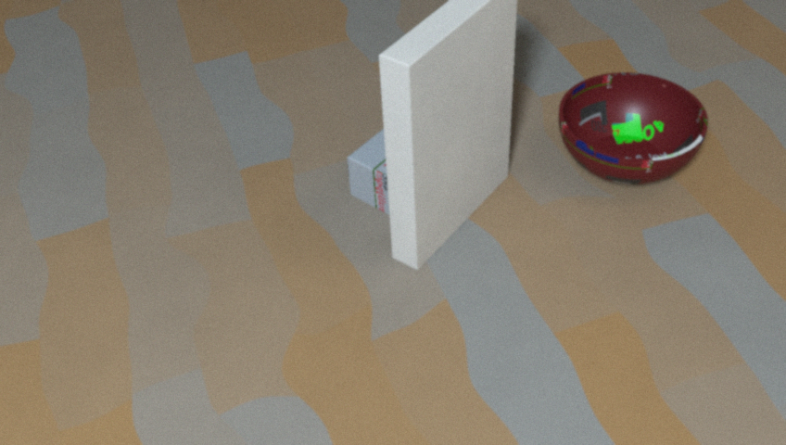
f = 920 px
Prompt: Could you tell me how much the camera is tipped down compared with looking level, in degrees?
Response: around 44°

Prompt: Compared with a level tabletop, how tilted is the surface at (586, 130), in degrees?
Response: around 45°

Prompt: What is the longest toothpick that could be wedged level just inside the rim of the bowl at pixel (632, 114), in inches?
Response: around 3.6 in

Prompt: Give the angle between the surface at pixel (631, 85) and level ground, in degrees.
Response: around 81°

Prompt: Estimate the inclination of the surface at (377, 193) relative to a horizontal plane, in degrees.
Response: around 90°

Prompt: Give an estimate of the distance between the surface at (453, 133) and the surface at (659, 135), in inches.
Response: around 7.2 in

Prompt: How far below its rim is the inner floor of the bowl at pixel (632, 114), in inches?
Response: around 1.5 in

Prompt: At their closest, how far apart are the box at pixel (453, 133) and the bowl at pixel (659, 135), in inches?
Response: around 1.3 in

